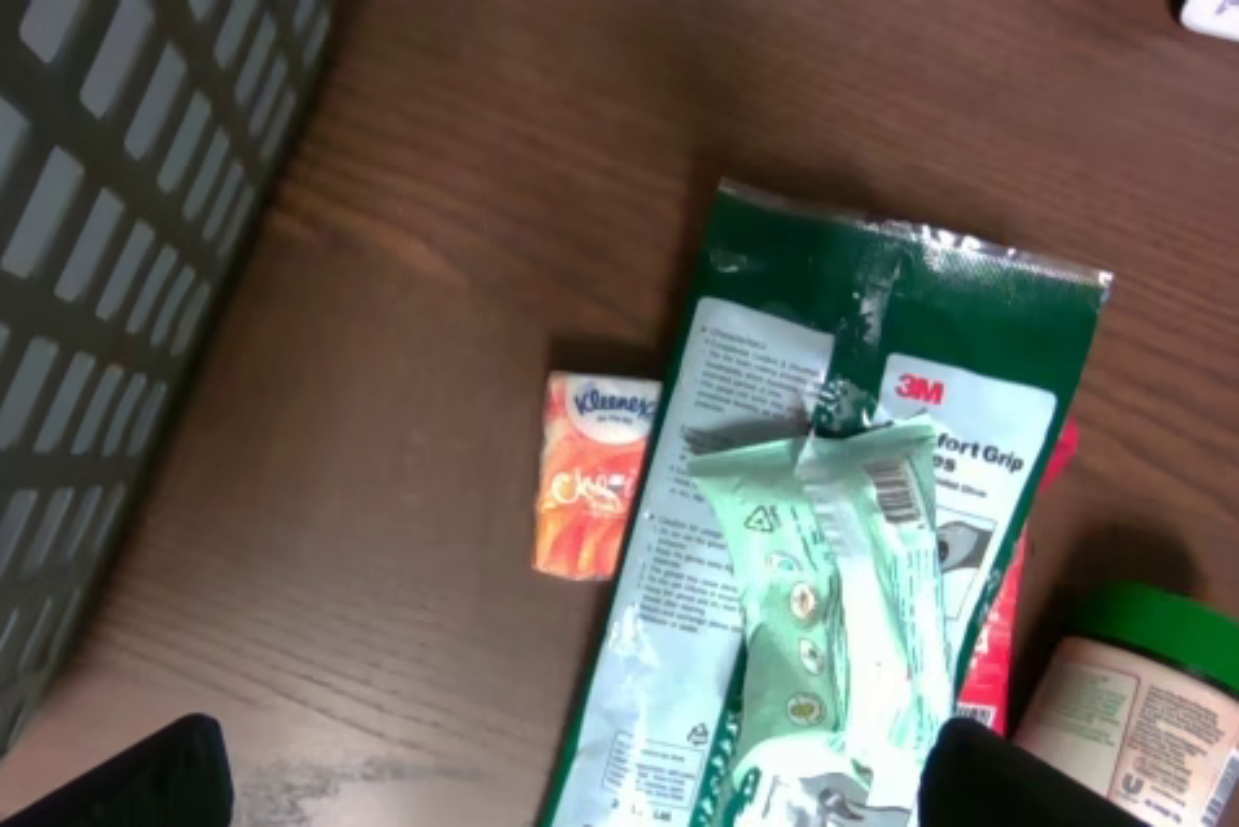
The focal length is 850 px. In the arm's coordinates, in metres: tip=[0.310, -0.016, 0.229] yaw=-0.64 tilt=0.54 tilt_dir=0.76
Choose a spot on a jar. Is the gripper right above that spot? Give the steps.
Jar: pixel (1165, 675)
Going straight down, the gripper lands at: (501, 600)
Offset right in the picture ≈ 0.228 m
Offset up in the picture ≈ -0.020 m
Picture right, in the arm's axes = (cos(yaw), sin(yaw)) = (cos(-0.64), sin(-0.64)) = (0.802, -0.597)
Picture up, in the arm's axes = (-sin(yaw), cos(yaw)) = (0.597, 0.802)
Move = offset right · picture right + offset up · picture up = 0.228 · (0.802, -0.597) + (-0.020) · (0.597, 0.802) = (0.171, -0.152) m
New position = tip + move = (0.310, -0.016) + (0.171, -0.152) = (0.481, -0.168) m
Length of the move = √(0.171² + (-0.152)²) = 0.229 m
Lined up (within 0.02 m)? 0.229 ≥ 0.02, so no
